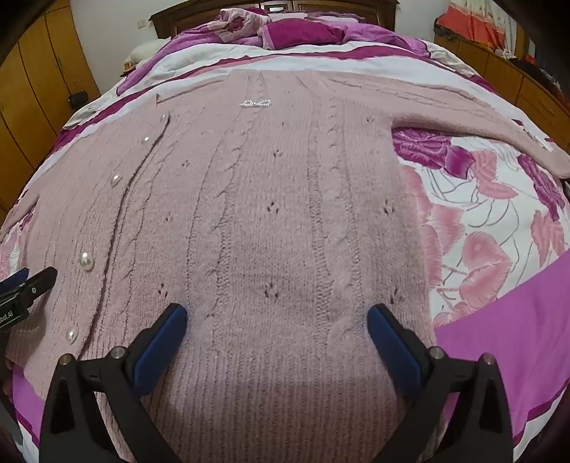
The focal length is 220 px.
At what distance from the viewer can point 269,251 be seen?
0.349ft

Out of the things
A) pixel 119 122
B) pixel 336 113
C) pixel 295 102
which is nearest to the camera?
pixel 336 113

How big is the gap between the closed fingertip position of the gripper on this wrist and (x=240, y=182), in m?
0.079

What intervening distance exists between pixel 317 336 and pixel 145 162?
187mm

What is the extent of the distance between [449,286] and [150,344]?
5.53 inches

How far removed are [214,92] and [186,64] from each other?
454 mm

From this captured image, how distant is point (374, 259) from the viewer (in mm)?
102

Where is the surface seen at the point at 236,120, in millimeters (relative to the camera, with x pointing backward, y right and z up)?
(-180, -37, 115)

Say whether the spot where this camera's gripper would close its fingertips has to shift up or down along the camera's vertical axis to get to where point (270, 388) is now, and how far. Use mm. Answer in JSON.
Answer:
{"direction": "down", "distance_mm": 23}

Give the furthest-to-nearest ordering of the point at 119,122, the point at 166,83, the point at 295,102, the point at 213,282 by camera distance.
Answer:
the point at 166,83 > the point at 119,122 > the point at 295,102 > the point at 213,282

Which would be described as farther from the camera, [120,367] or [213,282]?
[213,282]

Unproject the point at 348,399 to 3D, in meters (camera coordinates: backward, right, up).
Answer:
(-0.069, 0.030, -0.065)

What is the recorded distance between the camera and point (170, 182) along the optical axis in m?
0.142

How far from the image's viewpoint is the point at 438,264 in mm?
92

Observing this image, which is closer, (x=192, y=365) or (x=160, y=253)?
(x=192, y=365)

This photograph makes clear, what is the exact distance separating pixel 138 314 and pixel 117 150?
223 mm

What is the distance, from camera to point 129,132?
0.230 meters

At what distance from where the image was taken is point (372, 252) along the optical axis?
0.339ft

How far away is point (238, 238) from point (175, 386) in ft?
0.268

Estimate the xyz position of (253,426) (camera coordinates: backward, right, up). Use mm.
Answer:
(-67, -9, -77)

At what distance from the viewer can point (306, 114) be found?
175 millimetres

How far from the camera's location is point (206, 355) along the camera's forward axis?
0.084 metres

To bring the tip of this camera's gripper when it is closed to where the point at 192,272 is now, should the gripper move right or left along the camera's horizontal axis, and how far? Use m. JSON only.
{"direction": "left", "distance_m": 0.043}

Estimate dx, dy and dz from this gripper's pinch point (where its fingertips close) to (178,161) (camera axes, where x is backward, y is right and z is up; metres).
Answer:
(-0.024, -0.079, 0.101)

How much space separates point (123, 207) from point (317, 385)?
0.546 feet

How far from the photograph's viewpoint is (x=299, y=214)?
11.6cm

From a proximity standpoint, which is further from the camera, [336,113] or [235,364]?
[336,113]
